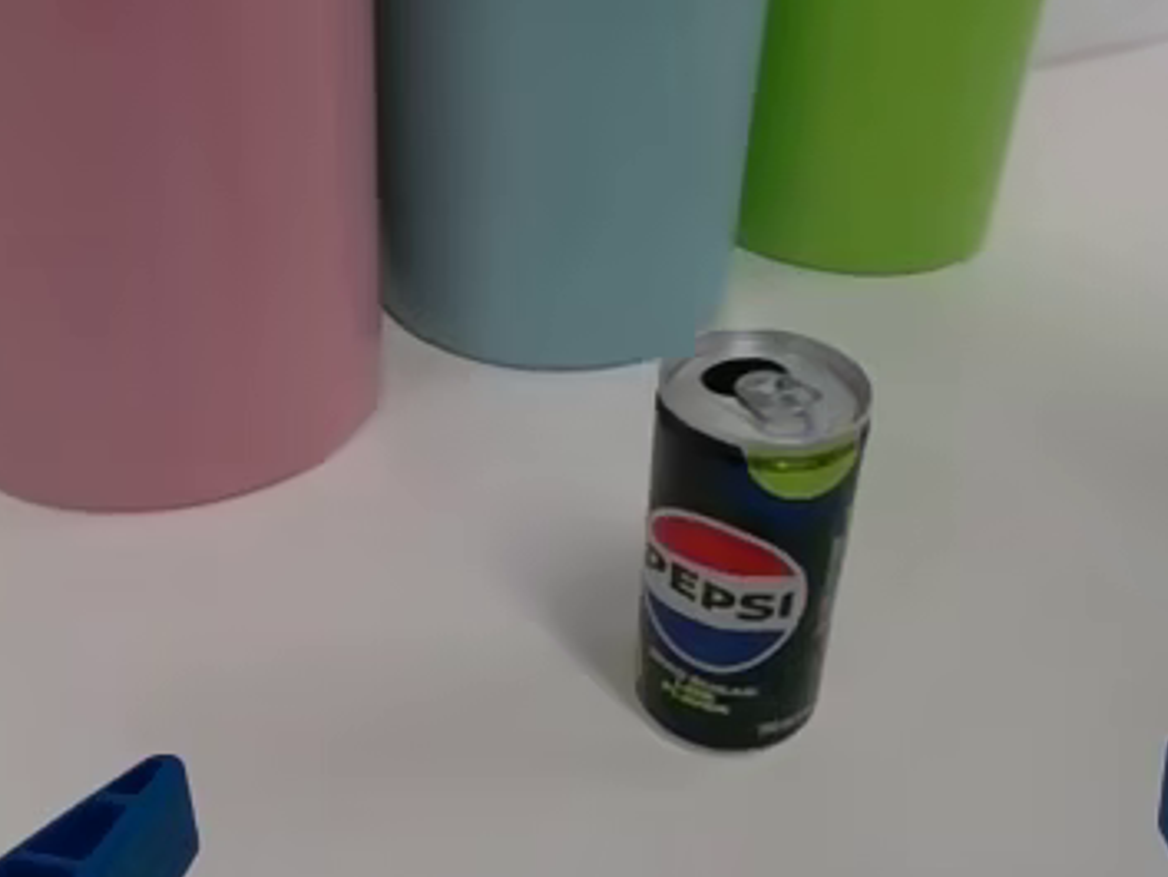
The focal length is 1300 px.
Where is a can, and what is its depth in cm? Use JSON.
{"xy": [752, 464], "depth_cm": 29.8}
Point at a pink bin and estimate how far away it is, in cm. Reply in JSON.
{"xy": [140, 104], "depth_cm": 34.7}
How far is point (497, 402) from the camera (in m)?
0.489
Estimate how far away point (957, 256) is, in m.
0.610
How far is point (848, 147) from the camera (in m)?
0.560
